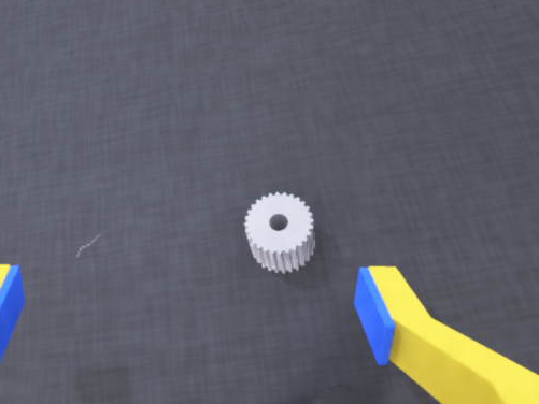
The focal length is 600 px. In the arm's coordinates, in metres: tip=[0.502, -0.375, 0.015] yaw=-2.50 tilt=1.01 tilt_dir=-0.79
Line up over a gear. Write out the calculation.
Gear: pixel (283, 243)
Going straight down, the gripper lands at: (205, 311)
Gap right in the image ~ 0.026 m
Gap up in the image ~ 0.014 m
Image right, in the arm's axes = (cos(yaw), sin(yaw)) = (cos(-2.50), sin(-2.50)) = (-0.801, -0.598)
Image up, in the arm's axes = (-sin(yaw), cos(yaw)) = (0.598, -0.801)
Move = gap right * image right + gap up * image up = 0.026 * (-0.801, -0.598) + 0.014 * (0.598, -0.801) = (-0.012, -0.027) m
Target = tip + move = (0.502, -0.375) + (-0.012, -0.027) = (0.490, -0.402) m
Distance to move = sqrt((-0.012)**2 + (-0.027)**2) = 0.030 m
Already lined up (within 0.02 m)? 0.030 >= 0.02, so no
